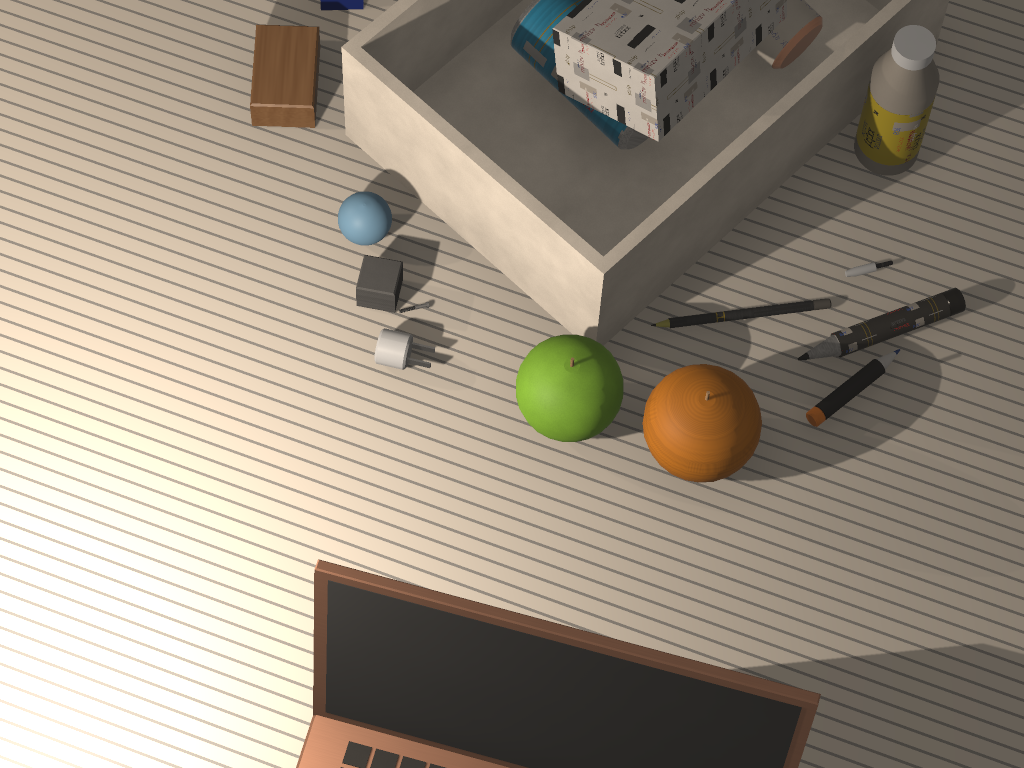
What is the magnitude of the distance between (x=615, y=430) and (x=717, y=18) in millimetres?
302

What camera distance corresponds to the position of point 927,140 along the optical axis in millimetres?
2190

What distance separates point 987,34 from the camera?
223.4 centimetres

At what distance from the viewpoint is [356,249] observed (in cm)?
213.4

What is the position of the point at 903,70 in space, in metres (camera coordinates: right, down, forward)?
(0.279, -0.224, 2.067)

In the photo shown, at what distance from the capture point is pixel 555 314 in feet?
6.912

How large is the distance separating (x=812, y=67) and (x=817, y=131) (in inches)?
3.40

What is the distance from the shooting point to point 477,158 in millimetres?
2032

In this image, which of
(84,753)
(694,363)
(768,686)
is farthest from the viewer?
(694,363)

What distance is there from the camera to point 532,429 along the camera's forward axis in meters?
2.072

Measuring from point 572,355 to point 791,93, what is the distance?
24.8cm

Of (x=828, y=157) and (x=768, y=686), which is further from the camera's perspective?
(x=828, y=157)

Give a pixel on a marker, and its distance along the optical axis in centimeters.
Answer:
[849,389], 207.9 centimeters

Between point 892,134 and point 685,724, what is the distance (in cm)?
52.2

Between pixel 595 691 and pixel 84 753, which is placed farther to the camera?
pixel 84 753

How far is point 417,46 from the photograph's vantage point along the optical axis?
214.4 centimetres

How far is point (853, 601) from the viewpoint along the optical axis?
79.51 inches

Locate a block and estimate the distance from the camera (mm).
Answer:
(379, 283), 2089 mm

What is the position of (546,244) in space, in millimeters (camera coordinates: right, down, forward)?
(24, -98, 2034)
